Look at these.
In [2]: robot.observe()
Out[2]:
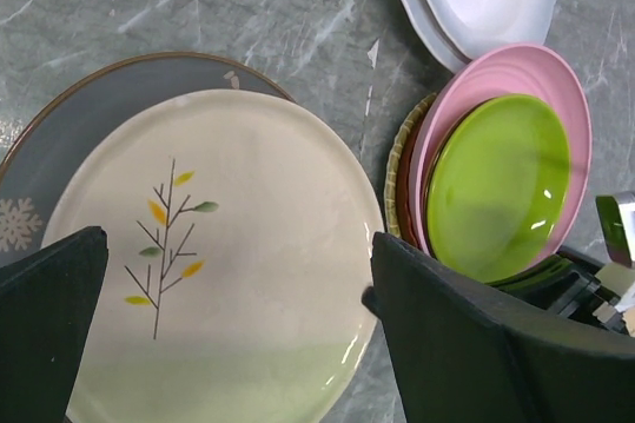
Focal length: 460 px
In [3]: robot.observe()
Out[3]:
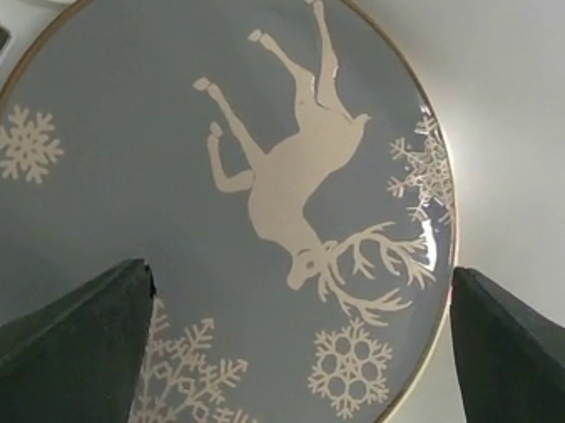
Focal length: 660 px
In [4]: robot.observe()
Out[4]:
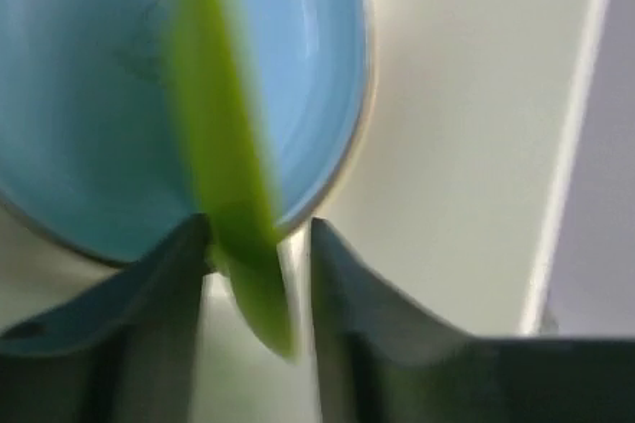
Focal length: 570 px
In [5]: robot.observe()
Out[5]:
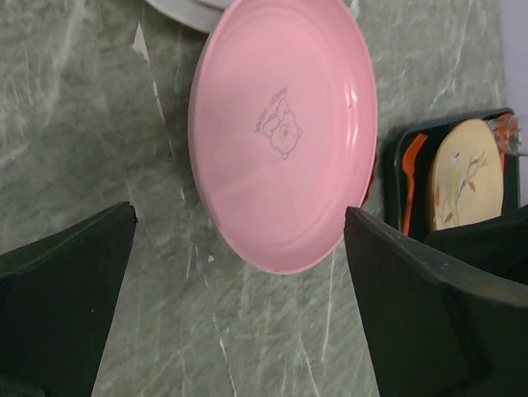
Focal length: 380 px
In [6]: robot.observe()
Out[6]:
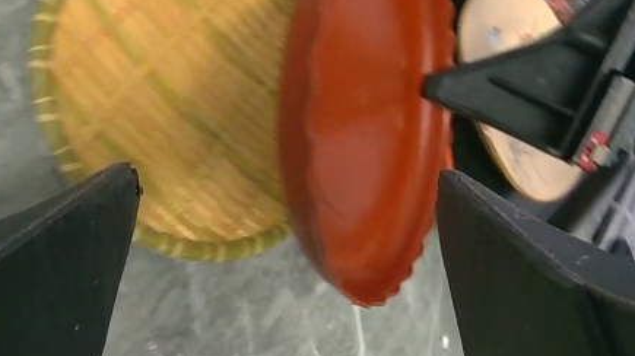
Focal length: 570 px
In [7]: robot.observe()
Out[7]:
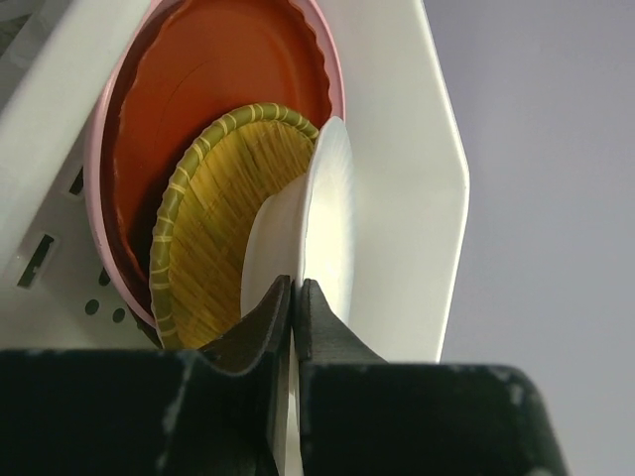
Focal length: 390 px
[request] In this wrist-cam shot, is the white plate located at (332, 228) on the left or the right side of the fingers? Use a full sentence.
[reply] Relative to the gripper, the white plate located at (332, 228) is on the right.
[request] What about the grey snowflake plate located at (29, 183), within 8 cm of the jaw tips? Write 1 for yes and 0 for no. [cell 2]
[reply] 0
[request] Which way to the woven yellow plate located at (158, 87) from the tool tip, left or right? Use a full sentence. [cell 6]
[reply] Aligning the TCP with the woven yellow plate located at (158, 87) requires a shift to the left.
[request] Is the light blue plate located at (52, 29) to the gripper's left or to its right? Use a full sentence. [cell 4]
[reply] With the gripper as reference, the light blue plate located at (52, 29) sits to the left.
